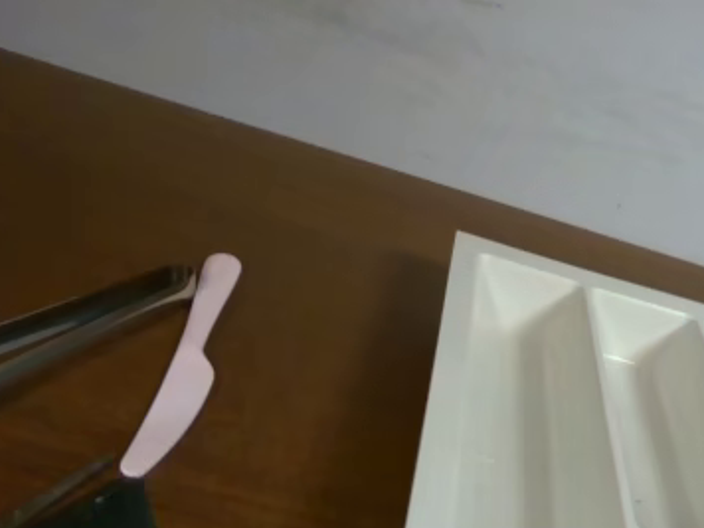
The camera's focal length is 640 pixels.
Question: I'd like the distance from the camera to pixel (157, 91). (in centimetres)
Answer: Roughly 66.1 cm.

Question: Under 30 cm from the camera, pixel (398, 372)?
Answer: No.

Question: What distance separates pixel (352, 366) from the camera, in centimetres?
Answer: Roughly 37.4 cm.

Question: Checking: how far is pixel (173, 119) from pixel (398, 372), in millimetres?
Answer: Roughly 360 mm.

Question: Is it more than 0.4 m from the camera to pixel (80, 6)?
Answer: Yes.

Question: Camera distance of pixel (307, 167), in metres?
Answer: Roughly 0.592 m.

